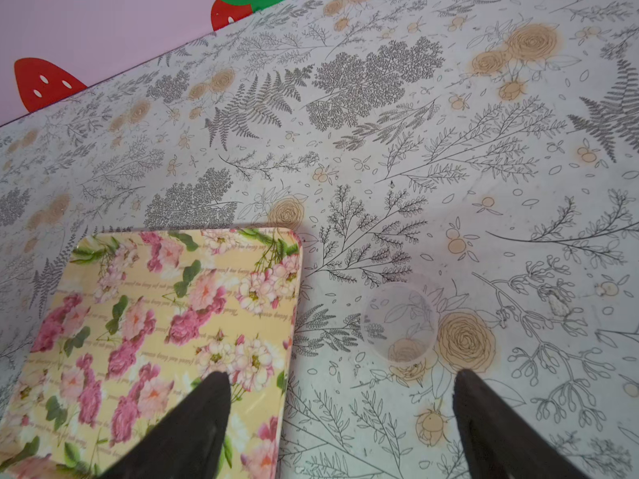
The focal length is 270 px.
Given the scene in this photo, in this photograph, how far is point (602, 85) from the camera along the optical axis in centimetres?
20.6

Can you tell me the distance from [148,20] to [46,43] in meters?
0.186

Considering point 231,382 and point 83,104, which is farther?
point 83,104

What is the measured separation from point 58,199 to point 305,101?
1.294 feet

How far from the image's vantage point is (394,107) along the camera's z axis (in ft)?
0.889

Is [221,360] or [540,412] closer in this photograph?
[540,412]

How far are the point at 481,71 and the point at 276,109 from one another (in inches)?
8.85

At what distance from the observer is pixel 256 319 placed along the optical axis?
0.243 m

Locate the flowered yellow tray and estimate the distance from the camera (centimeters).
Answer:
[158,332], 27.4 centimeters

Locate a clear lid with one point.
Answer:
(400, 322)

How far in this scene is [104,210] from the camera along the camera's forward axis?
1.245 feet

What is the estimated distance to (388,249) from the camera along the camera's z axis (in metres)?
0.225

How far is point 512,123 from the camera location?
0.730 ft

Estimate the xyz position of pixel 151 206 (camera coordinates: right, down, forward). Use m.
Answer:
(-0.205, -0.039, 0.349)

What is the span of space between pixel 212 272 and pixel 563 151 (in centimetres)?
32.5

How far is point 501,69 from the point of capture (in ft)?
0.797

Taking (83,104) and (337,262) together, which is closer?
(337,262)

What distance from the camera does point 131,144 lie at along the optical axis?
1.345ft

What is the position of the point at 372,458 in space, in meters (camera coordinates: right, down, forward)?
(0.037, 0.138, 0.182)
